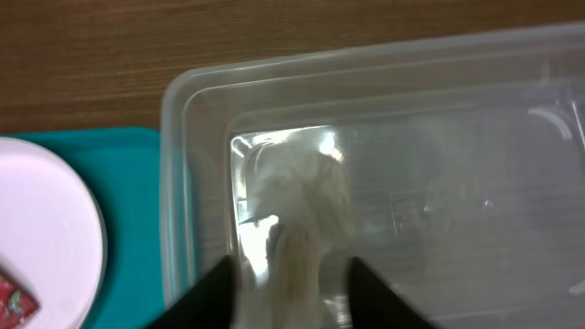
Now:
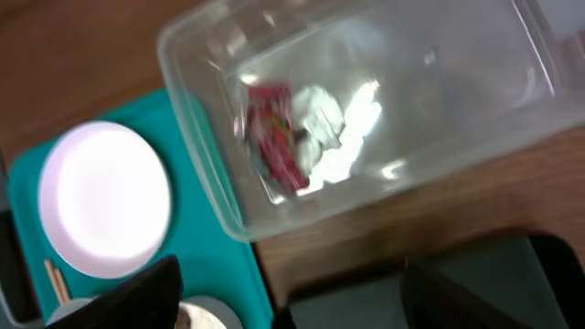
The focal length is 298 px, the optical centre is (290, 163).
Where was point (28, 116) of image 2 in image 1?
out of view
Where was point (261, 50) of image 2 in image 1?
[293, 123]
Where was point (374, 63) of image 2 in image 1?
[427, 186]
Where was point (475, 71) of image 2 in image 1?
[540, 234]
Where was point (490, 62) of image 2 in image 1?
[558, 229]
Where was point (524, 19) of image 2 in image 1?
out of view
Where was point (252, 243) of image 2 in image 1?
out of view
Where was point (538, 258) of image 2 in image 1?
out of view
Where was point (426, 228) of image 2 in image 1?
out of view
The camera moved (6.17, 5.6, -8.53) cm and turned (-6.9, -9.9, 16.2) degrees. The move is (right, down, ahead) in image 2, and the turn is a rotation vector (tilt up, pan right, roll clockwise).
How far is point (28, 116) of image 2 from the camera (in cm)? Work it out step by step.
Same point in image 1: out of view, so can't triangulate
Depth by eye ≈ 40.1 cm
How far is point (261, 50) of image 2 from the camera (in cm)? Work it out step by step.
Same point in image 1: (293, 123)
Lens distortion: small
Without the rotation = (293, 123) rotated by (6.9, 9.9, -16.2) degrees = (328, 79)
Disparity in x = 328 − 261 = 67 px
Pixels from centre = 328 − 290 = 38 px
Depth = (focal length × move right − pixels from centre × move ahead) / disparity = (298 × 6.17 − 38 × (-8.53)) / 67 = (1838.66 − (-324.14)) / 67 = 2162.8 / 67 = 32.3 cm
